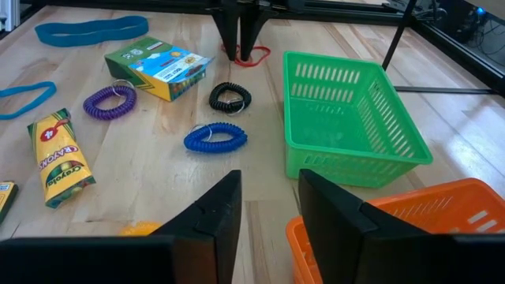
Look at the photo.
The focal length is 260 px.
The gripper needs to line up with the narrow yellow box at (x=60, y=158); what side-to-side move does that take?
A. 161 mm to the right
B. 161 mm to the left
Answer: B. 161 mm to the left
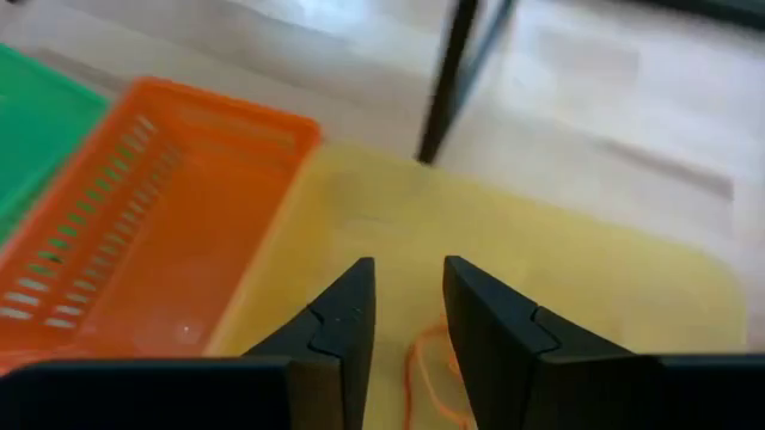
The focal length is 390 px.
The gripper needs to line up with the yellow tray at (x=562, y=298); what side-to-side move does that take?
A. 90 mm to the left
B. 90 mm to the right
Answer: B. 90 mm to the right
